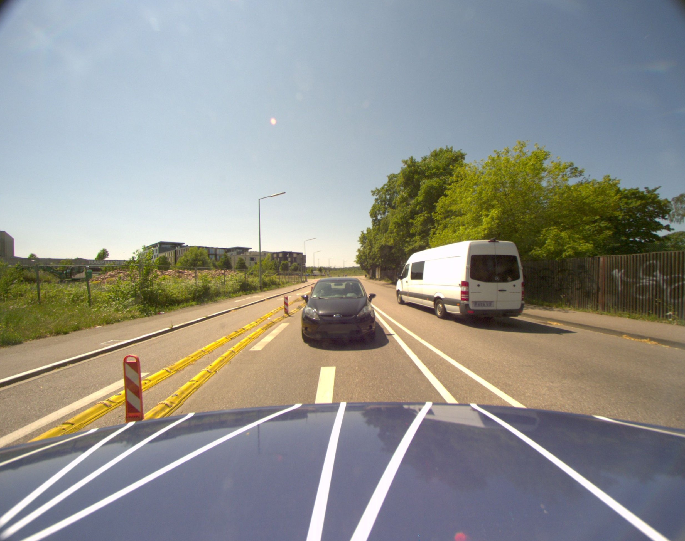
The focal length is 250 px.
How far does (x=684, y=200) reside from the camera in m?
46.9

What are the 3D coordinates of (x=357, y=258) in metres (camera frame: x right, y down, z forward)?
(3.95, -2.95, 65.64)

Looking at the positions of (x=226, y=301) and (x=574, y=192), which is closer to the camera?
(x=574, y=192)

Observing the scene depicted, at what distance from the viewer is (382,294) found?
20.2 m

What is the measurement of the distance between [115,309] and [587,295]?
17439 mm

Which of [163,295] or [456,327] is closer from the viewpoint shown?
[456,327]

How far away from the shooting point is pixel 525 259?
258 inches

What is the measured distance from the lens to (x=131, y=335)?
7.12 metres

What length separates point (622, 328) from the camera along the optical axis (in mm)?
7131

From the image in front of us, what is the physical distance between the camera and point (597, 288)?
924 centimetres

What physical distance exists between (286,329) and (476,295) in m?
5.52

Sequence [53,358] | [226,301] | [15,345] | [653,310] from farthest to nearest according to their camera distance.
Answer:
[226,301] → [653,310] → [15,345] → [53,358]

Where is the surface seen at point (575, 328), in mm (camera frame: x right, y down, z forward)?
(6982, 1740, 7493)

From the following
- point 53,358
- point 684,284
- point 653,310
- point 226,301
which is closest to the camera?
point 53,358

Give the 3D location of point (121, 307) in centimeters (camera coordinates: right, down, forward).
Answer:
(-818, 137, 943)

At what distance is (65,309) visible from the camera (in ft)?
33.4

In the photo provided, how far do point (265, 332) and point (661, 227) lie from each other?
65.9 meters

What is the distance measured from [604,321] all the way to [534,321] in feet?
13.2

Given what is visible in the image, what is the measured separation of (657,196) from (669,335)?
2323 inches

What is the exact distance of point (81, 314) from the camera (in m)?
9.31

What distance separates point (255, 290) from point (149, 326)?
14.0 metres

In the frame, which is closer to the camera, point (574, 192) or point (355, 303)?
point (355, 303)

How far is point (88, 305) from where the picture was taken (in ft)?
35.1
